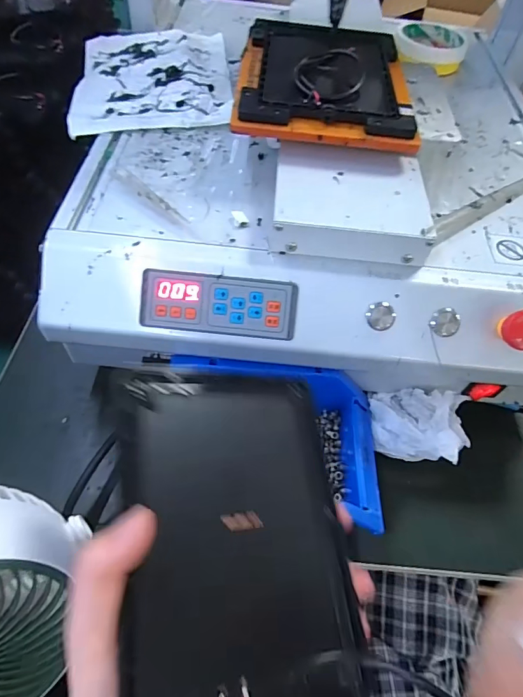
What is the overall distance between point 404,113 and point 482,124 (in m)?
0.182

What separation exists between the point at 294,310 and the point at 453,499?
237mm

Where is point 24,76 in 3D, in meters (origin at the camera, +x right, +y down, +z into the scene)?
(-0.316, -0.362, 0.563)

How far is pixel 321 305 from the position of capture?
0.319m

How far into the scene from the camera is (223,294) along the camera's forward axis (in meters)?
0.314

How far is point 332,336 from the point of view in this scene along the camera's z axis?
12.70 inches

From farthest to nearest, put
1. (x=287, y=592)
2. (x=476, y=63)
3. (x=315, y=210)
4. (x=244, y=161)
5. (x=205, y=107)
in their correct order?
1. (x=476, y=63)
2. (x=205, y=107)
3. (x=244, y=161)
4. (x=315, y=210)
5. (x=287, y=592)

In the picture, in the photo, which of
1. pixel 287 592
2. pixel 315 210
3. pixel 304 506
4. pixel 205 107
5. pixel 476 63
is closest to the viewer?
pixel 287 592

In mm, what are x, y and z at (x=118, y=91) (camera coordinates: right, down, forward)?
(-151, -273, 447)

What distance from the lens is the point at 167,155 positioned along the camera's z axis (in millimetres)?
387

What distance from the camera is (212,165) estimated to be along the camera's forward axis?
1.261ft

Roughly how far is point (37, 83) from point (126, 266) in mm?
429

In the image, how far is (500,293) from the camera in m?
0.318

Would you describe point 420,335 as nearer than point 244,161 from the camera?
Yes

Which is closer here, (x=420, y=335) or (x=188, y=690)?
(x=188, y=690)

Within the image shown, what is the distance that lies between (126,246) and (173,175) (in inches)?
3.78

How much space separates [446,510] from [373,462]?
94mm

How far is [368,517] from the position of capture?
1.061ft

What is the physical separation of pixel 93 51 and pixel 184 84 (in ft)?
0.533

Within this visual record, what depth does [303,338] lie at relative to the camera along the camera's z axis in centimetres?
32.1

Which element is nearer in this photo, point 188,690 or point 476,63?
point 188,690

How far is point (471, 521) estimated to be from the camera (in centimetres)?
37.8

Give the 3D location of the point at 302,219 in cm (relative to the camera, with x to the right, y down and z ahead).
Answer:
(3.0, -9.3, 30.4)
